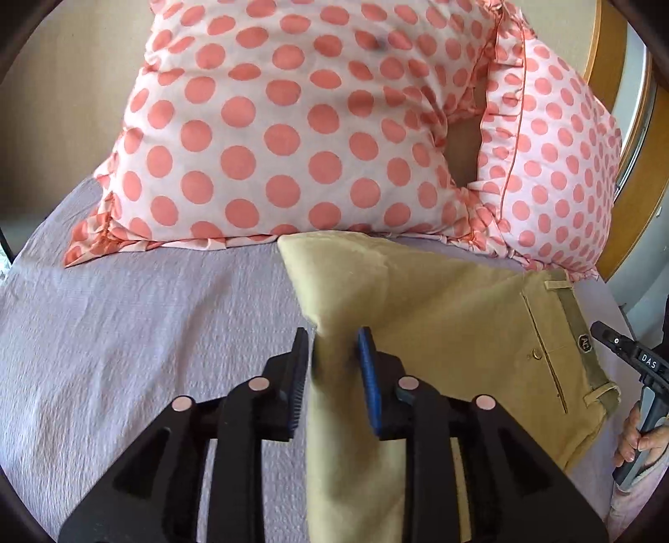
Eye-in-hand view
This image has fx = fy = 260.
For this image, determine the depth of the lilac bed seen at [125, 325]. Report lengths in millimeters. No need to be exact.
139 millimetres
Is the distance from the camera to the spot at [422, 369] smaller than the distance from the camera to the pants seen at [438, 318]? Answer yes or no.
Yes
Under 100 millimetres from the camera, the spot at [488, 91]? Answer yes or no.
No
which one closer to camera, the spot at [317, 159] or the spot at [162, 371]?
The spot at [162, 371]
Tell me if the spot at [420, 421] is nearer to the camera than 100 millimetres. Answer yes or no.
Yes
Estimate the camera's range to the spot at [339, 470]. Report lengths in millimeters. No need to be exact.
93 millimetres
Tell me the distance from the viewpoint to the spot at [522, 394]. Report lengths in millimeters. No need to be exact.
143 millimetres
Please estimate how far the pants seen at [438, 318] lies from the lilac bed seen at [125, 325]. Report lengths in millimeters. No need to be exact.
223 millimetres
